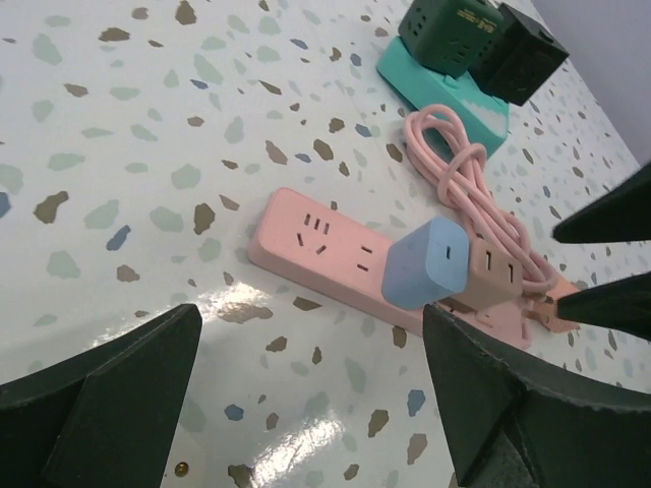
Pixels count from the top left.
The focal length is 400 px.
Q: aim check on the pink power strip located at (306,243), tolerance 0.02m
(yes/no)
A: No.
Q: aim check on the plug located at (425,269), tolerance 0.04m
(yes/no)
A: No.
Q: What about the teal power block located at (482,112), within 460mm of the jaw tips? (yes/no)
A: Yes.
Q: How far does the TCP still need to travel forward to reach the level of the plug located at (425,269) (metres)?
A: 0.05m or so.
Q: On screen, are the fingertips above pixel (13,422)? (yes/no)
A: Yes.
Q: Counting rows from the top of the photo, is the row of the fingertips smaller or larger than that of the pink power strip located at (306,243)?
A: The row number is larger for the fingertips.
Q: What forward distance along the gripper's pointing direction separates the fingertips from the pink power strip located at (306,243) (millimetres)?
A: Roughly 71mm.
